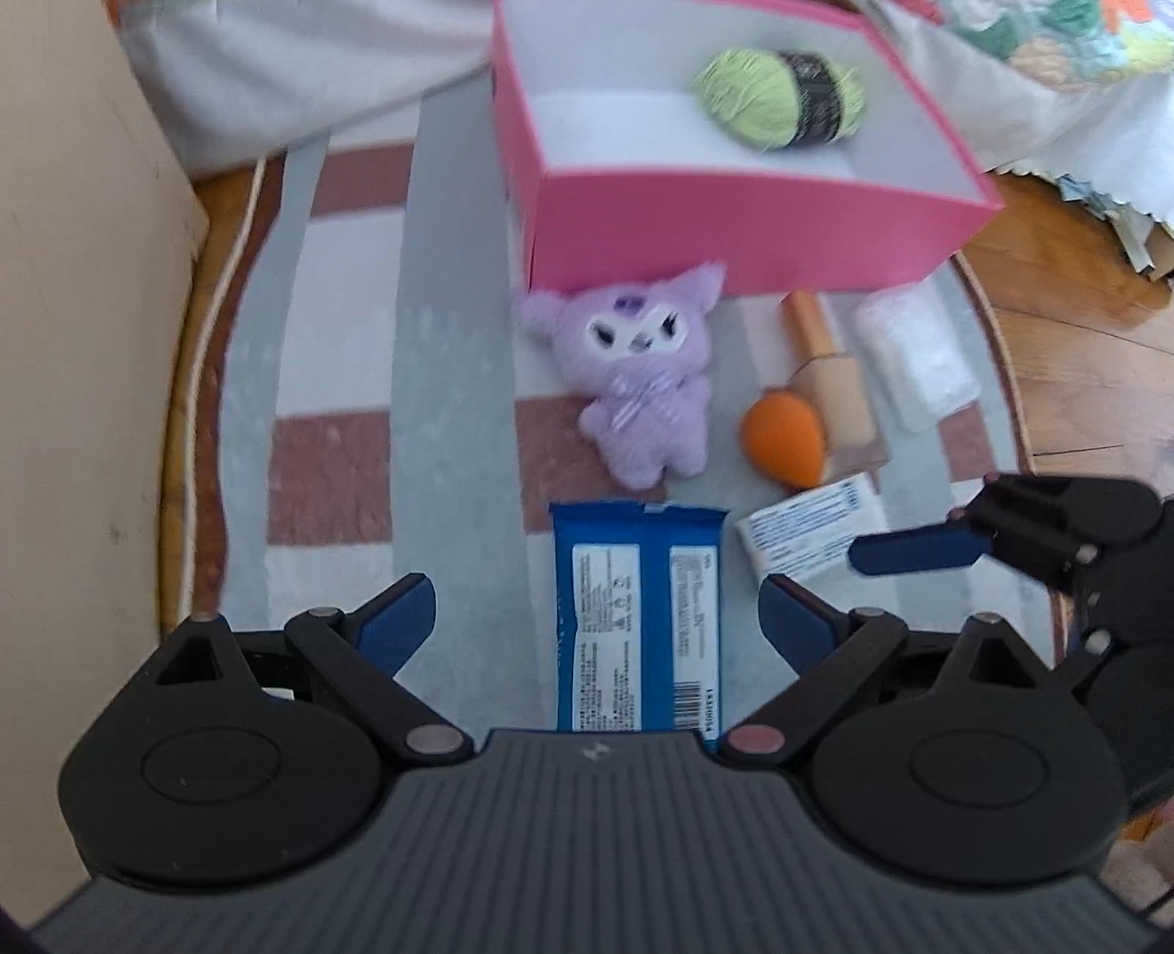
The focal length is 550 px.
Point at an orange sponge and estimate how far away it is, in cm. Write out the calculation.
Position in the image: (786, 437)
Edges: (783, 387), (783, 487)
Size in the image = 487 - 387 = 100 px
Actual size ≈ 5.1 cm
Distance = focal length * actual size / size in the image = 550 * 5.1 / 100 = 28.1 cm
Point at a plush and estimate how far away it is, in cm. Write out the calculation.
Position in the image: (650, 382)
Edges: (622, 284), (654, 484)
Size in the image = sqrt((654 - 622)^2 + (484 - 284)^2) = 203 px
Actual size ≈ 10.0 cm
Distance = focal length * actual size / size in the image = 550 * 10.0 / 203 = 27.1 cm
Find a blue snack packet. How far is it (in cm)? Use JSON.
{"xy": [637, 621], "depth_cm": 23.1}
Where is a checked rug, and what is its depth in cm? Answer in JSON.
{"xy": [331, 368], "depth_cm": 26.7}
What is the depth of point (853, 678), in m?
0.070
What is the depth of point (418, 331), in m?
0.280
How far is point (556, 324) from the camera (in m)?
0.261
